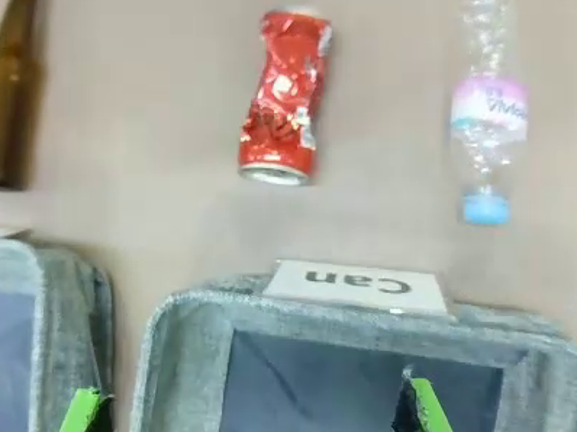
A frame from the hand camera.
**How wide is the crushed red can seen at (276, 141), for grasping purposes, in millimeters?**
44 millimeters

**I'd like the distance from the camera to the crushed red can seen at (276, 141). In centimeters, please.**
34.6 centimeters

